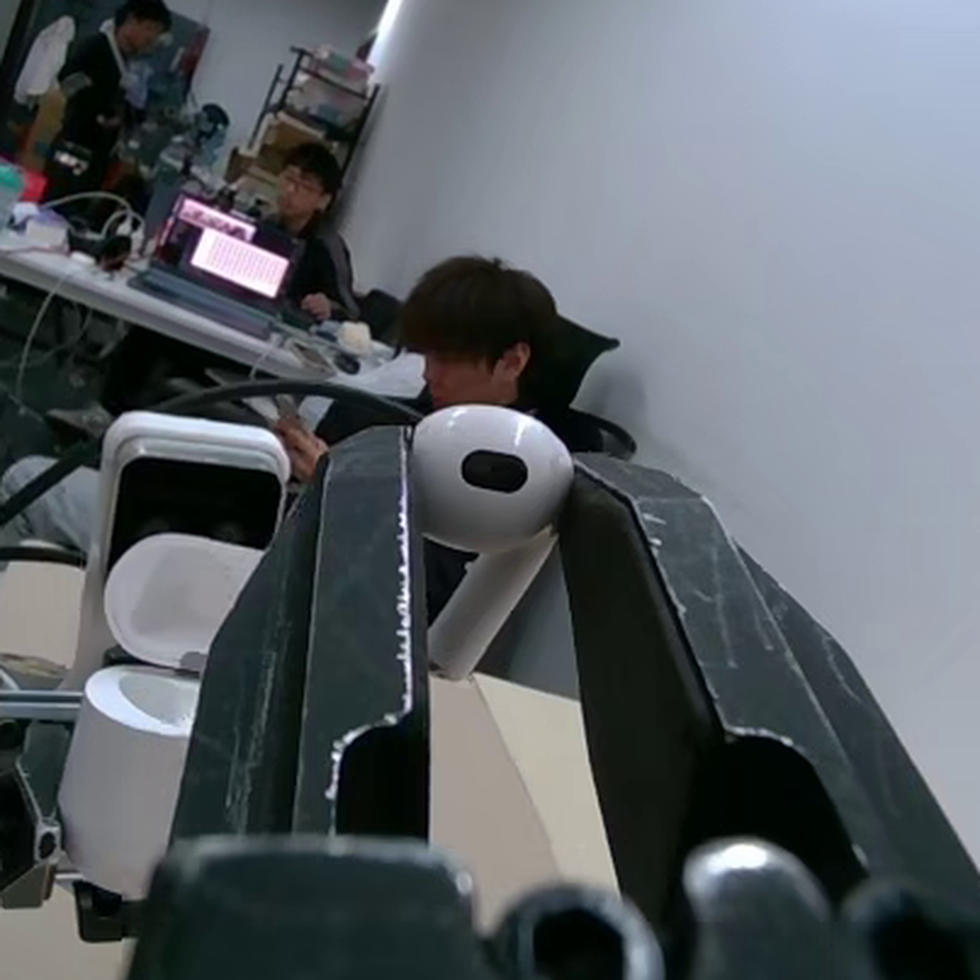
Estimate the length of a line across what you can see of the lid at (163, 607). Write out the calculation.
Physical size ~ 3.1 cm
Endpoints: (137, 657), (199, 539)
Apparent size = sqrt((199 - 137)**2 + (657 - 539)**2) = 133 px
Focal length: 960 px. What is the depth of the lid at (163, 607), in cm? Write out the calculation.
Depth = focal length * physical size / apparent size = 960 * 3.1 / 133 = 22.4 cm
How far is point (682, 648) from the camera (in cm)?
6.6
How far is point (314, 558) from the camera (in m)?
0.073
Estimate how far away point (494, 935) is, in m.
0.047
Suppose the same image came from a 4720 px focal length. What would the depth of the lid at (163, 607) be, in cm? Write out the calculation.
Depth = focal length * physical size / apparent size = 4720 * 3.1 / 133 = 110.0 cm
